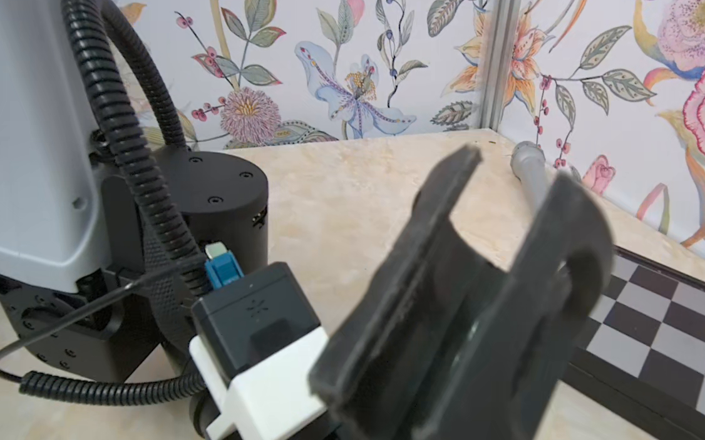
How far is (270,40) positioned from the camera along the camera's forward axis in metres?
0.673

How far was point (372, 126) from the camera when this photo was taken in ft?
2.537

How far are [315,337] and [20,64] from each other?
15.4 cm

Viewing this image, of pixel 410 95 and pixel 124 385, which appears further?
pixel 410 95

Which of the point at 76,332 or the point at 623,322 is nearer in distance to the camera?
the point at 76,332

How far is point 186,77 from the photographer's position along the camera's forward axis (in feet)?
2.181

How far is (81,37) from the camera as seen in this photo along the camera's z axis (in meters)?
0.153

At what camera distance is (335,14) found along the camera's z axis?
2.236ft

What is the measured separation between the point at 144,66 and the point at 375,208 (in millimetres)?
335

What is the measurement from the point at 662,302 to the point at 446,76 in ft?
1.838

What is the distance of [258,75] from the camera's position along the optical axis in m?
0.688

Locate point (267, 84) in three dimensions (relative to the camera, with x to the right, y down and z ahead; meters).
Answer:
(-0.122, -0.192, 0.697)

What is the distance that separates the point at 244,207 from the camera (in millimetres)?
209

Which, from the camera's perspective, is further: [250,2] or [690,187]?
[250,2]

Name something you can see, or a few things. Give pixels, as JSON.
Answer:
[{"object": "clip", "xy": [468, 317]}]

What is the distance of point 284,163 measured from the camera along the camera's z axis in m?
0.631

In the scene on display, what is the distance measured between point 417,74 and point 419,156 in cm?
17.5

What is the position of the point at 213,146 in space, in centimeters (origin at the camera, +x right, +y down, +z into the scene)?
(-21.0, -10.4, 71.5)
